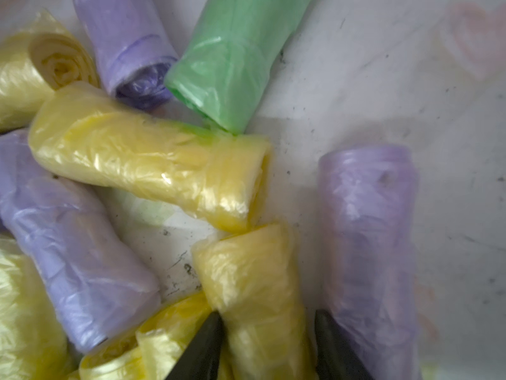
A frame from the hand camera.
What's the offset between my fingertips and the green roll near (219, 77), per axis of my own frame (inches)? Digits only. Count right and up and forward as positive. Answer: -0.8, 3.5, 1.2
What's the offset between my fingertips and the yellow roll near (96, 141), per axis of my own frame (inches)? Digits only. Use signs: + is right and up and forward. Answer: -2.9, 2.7, 1.0
